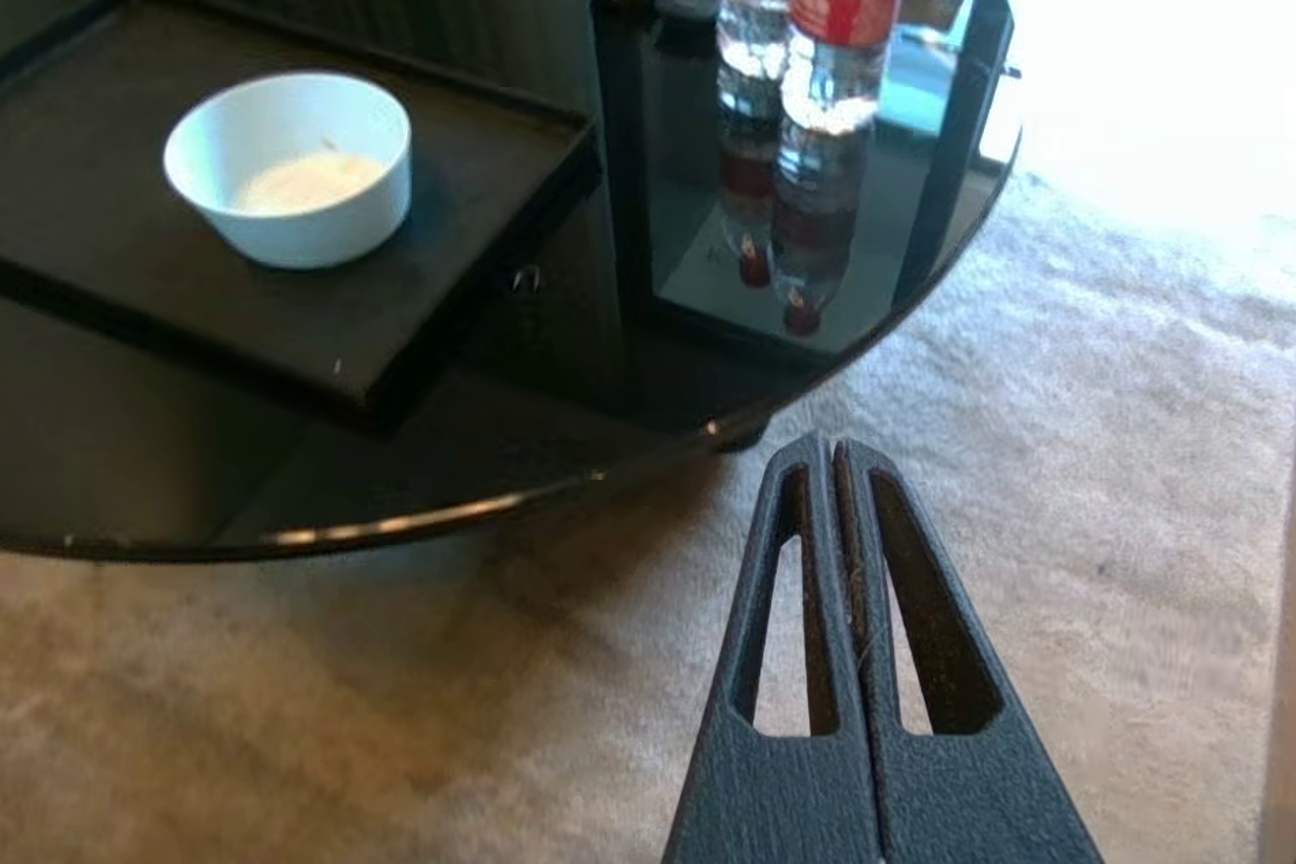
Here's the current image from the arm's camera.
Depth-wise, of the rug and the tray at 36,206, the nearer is the tray.
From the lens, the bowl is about 50.5 centimetres away.
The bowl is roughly 11.9 centimetres across.
